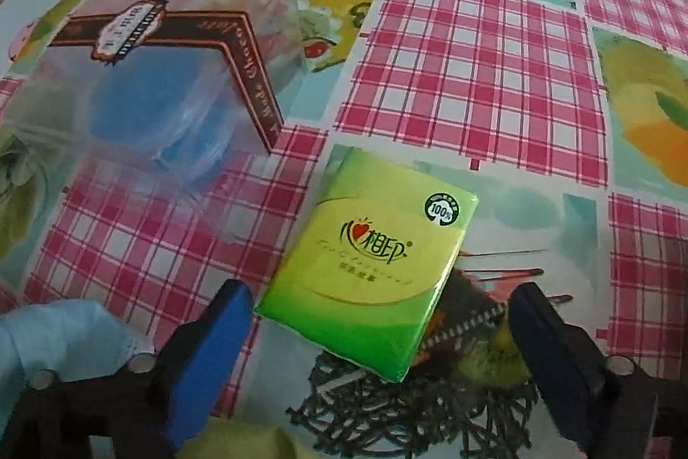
A cursor meant for the green tissue pack was placed on the blue soft ball by mistake. Which direction, as seen in this photo, corrects it: left or right? right
Numbering them 1 and 2 from the left in this photo, which gets number 1, the green tissue pack or the blue soft ball? the blue soft ball
